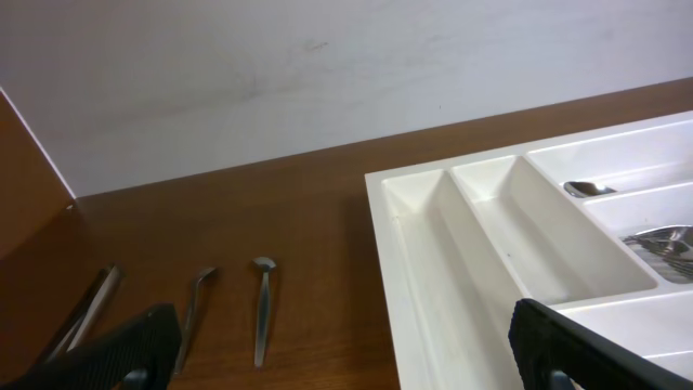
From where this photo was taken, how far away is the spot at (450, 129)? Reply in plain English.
Seen from the camera, the spot at (450, 129) lies at a depth of 59.4 centimetres.

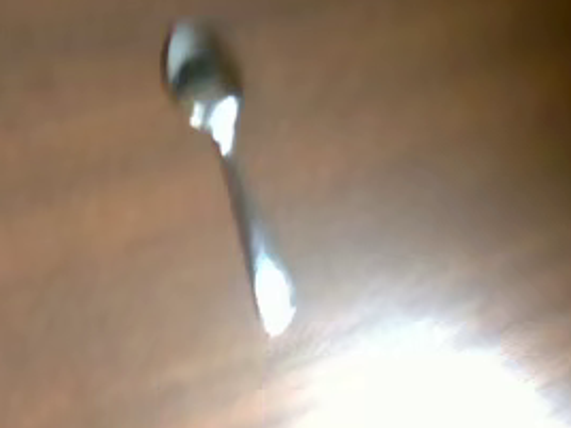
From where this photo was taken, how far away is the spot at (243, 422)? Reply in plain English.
Seen from the camera, the spot at (243, 422) lies at a depth of 43.6 centimetres.

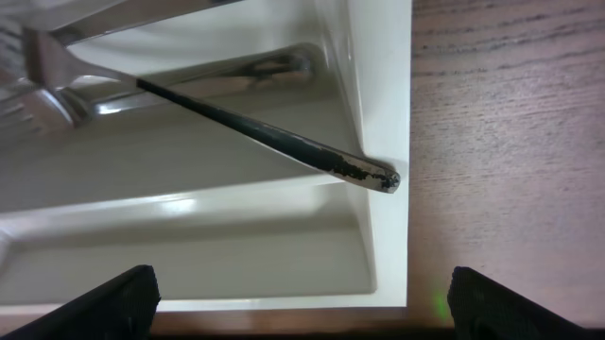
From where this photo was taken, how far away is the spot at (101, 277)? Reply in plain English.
Seen from the camera, the spot at (101, 277) lies at a depth of 24.6 centimetres.

